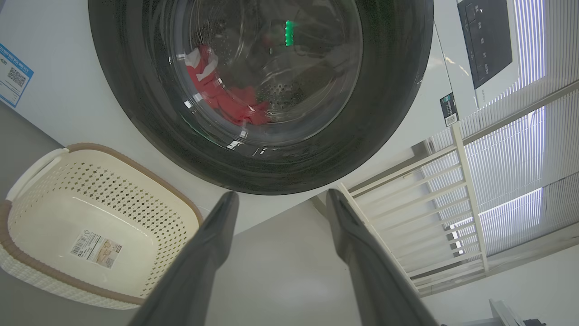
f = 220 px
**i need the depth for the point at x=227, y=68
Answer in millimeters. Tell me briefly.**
About 437 millimeters.

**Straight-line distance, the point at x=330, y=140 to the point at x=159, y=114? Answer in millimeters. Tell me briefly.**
Roughly 305 millimeters.

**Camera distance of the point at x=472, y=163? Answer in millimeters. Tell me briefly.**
1778 millimeters or so.

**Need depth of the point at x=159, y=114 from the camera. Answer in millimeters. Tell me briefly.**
Around 372 millimeters.

